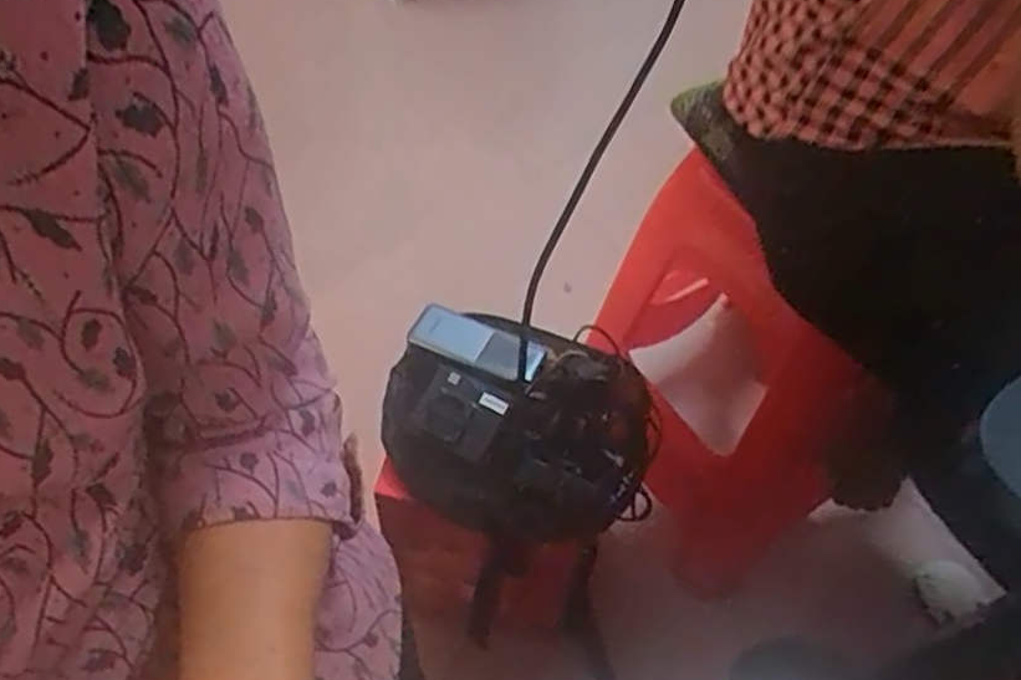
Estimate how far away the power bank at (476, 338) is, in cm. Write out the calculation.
Endpoints: (415, 321), (539, 366)
True size ≈ 12.9 cm
Size in pixels = √((539 - 415)² + (366 - 321)²) = 132 px
Focal length ≈ 810 px
Depth = focal length · true size / size in pixels = 810 · 12.9 / 132 = 79.2 cm
